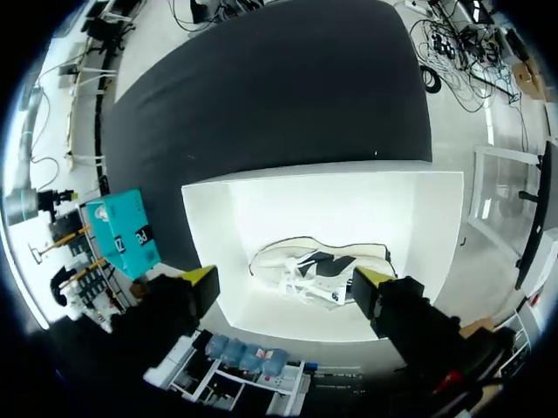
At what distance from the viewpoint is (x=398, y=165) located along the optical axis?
0.651 feet

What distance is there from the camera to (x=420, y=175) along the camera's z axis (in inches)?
9.94

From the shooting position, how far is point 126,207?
0.44 m

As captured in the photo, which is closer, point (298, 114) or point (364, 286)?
point (364, 286)

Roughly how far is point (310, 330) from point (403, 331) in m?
0.30

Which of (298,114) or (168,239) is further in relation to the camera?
(168,239)

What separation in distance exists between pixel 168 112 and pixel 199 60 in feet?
0.52

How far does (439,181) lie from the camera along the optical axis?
0.19 meters

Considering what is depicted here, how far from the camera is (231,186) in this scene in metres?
0.37

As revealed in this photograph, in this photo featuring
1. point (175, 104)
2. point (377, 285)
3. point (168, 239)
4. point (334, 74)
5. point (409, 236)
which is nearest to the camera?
point (377, 285)

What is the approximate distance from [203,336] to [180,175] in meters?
2.88

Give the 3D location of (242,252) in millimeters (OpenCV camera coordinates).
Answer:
(-93, 109, 406)

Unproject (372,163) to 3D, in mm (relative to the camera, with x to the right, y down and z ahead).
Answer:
(131, -61, 241)

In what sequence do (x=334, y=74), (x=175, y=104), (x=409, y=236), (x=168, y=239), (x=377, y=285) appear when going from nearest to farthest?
(x=377, y=285)
(x=334, y=74)
(x=409, y=236)
(x=175, y=104)
(x=168, y=239)

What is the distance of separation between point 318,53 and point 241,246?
43.6 centimetres

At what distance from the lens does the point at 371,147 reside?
0.928ft

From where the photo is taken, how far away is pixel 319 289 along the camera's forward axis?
0.905 feet

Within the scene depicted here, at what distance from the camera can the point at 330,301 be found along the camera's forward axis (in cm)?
27.9

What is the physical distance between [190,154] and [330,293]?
0.42 metres

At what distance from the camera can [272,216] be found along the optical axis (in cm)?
37.1

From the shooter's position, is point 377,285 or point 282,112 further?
point 282,112

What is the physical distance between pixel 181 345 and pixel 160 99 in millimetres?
3187

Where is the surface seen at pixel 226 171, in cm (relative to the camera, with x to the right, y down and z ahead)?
(-12.2, -7.0, 37.6)
